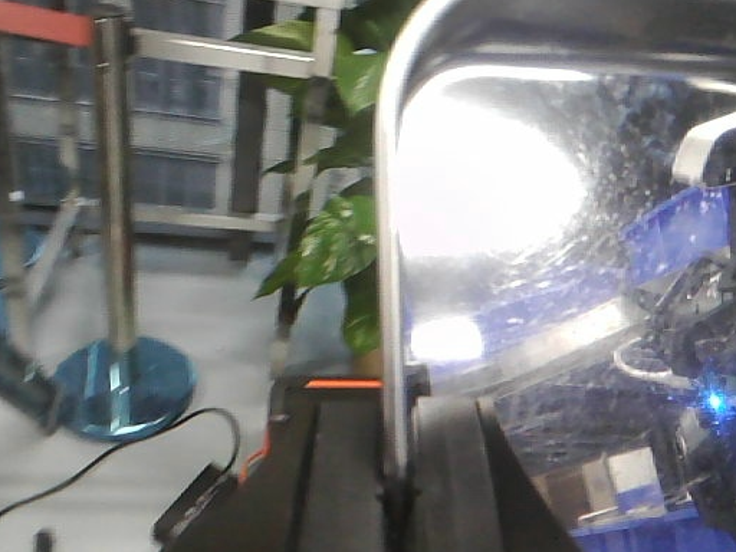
Q: Tell me the distance from the viewpoint to the surface at column 26, row 500.
Options: 1.26 metres | 2.32 metres | 4.25 metres | 7.81 metres
A: 1.26 metres
Q: Let me know the depth of the surface at column 690, row 429.
Options: 0.33 metres | 0.18 metres
A: 0.18 metres
Q: Estimate the real-world distance between the silver tray seen at column 587, row 212 and the surface at column 237, row 351.
Options: 1.52 metres | 2.46 metres
A: 1.52 metres
Q: The surface at column 237, row 351 and the silver tray seen at column 587, row 212: which one is nearer to the camera?
Options: the surface at column 237, row 351 | the silver tray seen at column 587, row 212
A: the silver tray seen at column 587, row 212
Q: Find which of the surface at column 213, row 421 and the surface at column 426, row 528 lies farther from the camera.
Options: the surface at column 213, row 421 | the surface at column 426, row 528
A: the surface at column 213, row 421
Q: If you stretched a string from the surface at column 213, row 421 straight to the surface at column 26, row 500, how long would it be?
Options: 0.35 metres | 1.14 metres | 0.63 metres
A: 0.35 metres
